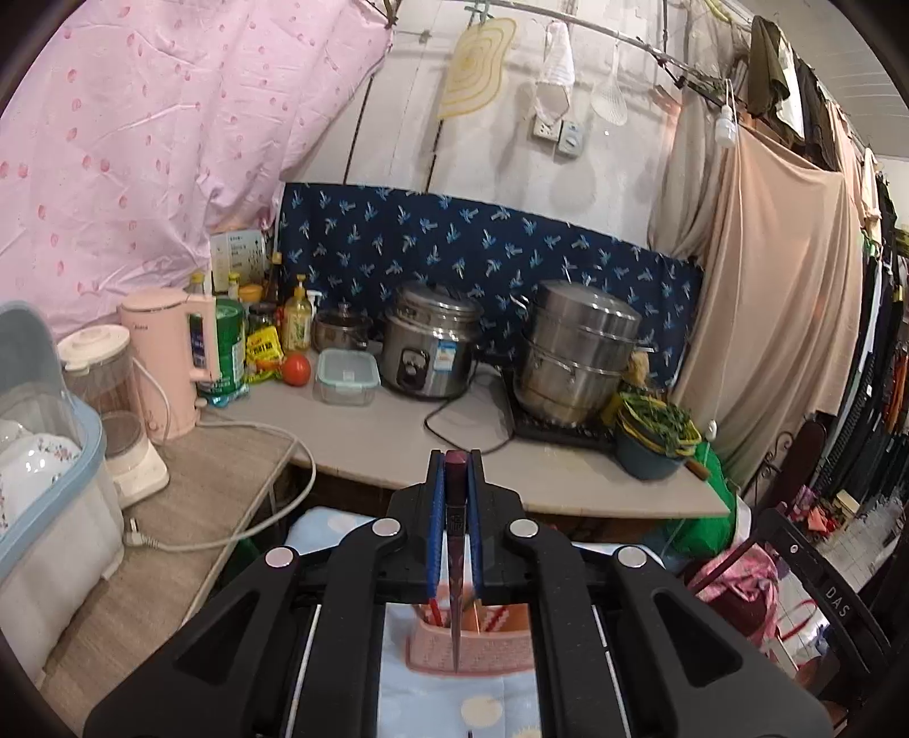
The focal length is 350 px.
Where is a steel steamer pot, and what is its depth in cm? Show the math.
Location: (433, 321)
Opposite edges: (422, 398), (438, 285)
Apparent size = √((438 - 422)² + (398 - 285)²) = 114 px
Physical size ≈ 28.9 cm
Distance from the camera = focal length · physical size / apparent size = 350 · 28.9 / 114 = 88.7 cm
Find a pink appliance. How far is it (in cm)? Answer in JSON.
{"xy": [178, 357], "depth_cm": 45.0}
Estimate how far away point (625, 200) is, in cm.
104.0
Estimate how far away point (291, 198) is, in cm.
94.9
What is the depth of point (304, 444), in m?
0.620
